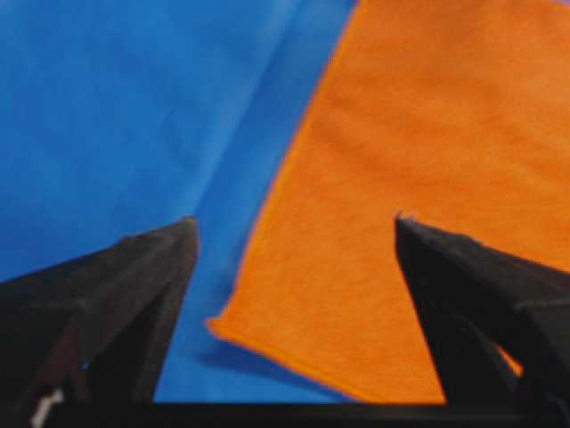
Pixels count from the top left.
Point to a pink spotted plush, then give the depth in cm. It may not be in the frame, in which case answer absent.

absent

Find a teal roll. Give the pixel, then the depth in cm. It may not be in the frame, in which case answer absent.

absent

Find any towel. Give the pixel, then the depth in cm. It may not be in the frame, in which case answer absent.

401,178, 30 cm

